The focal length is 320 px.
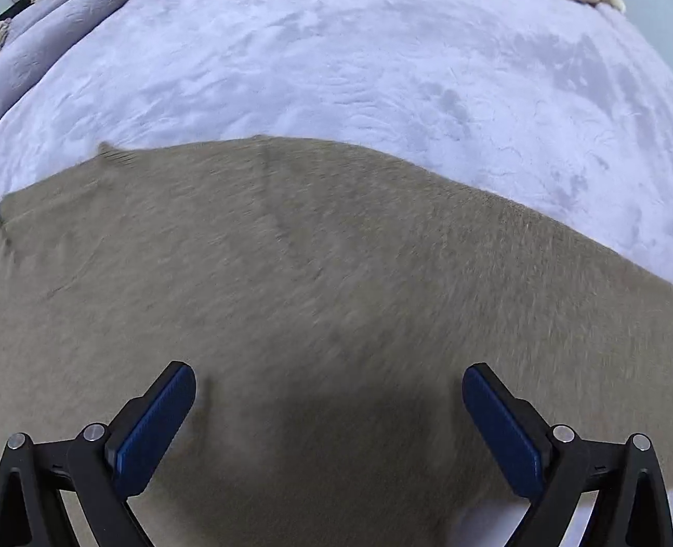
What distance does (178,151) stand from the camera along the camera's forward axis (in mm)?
154

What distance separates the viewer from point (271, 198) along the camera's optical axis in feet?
0.479

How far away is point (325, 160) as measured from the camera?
15.1cm

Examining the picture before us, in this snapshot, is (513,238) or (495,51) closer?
(513,238)

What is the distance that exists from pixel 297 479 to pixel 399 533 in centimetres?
5.1

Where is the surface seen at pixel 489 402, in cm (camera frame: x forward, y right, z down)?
(8.6, 4.7, 4.0)

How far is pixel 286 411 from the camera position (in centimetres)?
12.0

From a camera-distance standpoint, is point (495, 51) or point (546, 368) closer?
point (546, 368)

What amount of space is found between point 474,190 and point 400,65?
0.094 metres

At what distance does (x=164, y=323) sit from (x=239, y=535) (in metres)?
0.104

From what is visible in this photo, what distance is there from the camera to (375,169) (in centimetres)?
15.0

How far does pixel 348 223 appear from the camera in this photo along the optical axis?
0.472ft

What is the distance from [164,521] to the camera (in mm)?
98

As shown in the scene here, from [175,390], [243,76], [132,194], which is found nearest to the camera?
[175,390]

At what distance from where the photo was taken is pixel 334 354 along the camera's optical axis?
127 mm

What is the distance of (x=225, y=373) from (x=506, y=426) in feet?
0.354

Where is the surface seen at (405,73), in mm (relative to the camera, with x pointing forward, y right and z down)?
(166, 43, -122)
